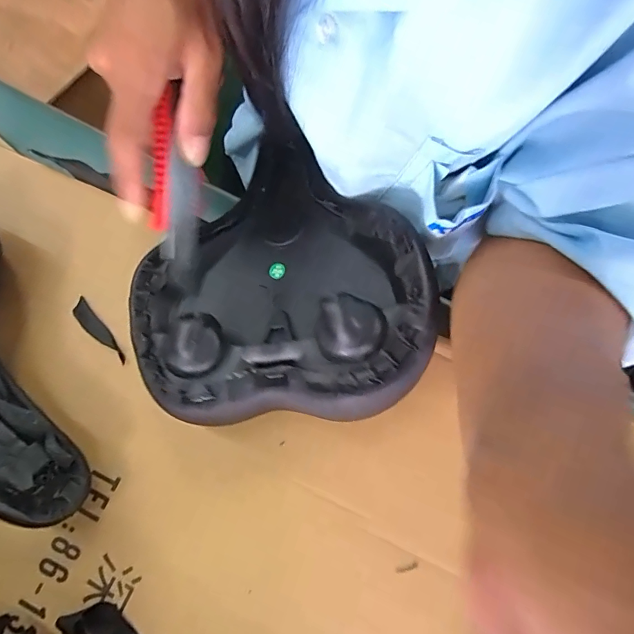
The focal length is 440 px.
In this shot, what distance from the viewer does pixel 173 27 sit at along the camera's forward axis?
219 millimetres

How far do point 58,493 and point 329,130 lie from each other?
25.0 centimetres

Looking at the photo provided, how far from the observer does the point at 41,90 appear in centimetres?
59.7

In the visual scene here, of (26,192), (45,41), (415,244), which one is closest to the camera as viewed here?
(415,244)

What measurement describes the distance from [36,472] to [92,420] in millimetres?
46

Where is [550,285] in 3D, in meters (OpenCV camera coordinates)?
(0.099, -0.013, 0.185)

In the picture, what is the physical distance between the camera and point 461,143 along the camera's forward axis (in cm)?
19.9

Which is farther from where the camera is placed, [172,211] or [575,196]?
[172,211]

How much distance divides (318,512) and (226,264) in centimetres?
16.0

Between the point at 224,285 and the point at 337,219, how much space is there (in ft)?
0.269

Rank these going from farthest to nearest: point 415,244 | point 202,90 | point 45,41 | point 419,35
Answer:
point 45,41 > point 202,90 > point 415,244 > point 419,35

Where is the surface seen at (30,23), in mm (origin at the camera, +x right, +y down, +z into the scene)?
(-416, -425, 634)

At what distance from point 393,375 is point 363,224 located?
8.5 centimetres

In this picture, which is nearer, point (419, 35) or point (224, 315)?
point (419, 35)

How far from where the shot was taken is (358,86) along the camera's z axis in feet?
0.657

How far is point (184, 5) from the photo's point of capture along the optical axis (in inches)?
8.57

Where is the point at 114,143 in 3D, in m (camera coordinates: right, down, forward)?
(-0.107, -0.091, 0.231)

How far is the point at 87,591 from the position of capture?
26.0cm

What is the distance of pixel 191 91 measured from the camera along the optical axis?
0.788ft

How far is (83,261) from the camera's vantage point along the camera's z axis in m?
0.323

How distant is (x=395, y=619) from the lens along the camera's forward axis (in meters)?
0.229

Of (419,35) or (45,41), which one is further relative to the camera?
(45,41)

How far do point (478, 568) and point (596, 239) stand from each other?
5.70 inches
